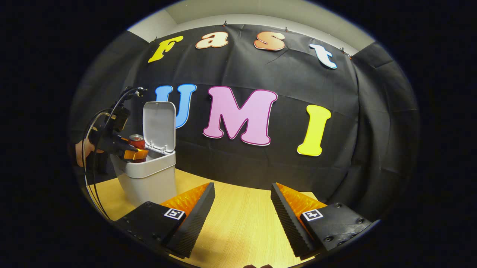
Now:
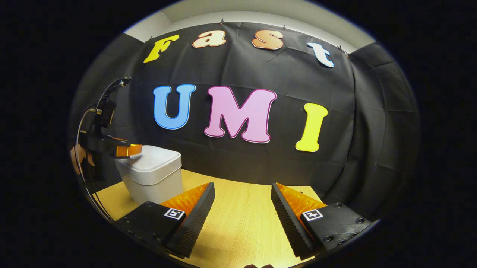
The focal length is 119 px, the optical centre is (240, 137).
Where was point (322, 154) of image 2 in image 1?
[325, 158]
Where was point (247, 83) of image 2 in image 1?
[247, 83]
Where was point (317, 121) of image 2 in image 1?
[320, 123]
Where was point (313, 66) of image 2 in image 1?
[315, 67]
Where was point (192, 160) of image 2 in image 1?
[189, 161]
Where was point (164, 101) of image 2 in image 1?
[165, 100]
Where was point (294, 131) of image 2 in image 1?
[296, 134]
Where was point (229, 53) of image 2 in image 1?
[231, 54]
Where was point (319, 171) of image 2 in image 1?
[322, 176]
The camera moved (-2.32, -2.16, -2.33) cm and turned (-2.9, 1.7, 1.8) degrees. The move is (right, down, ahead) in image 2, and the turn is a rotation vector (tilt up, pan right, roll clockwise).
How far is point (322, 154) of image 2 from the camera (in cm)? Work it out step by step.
In image 1: (325, 158)
Lens distortion: too large to triangulate
Estimated depth ≈ 62.9 cm
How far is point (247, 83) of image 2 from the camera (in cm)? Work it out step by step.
In image 1: (247, 83)
Lens distortion: too large to triangulate
Estimated depth ≈ 57.8 cm
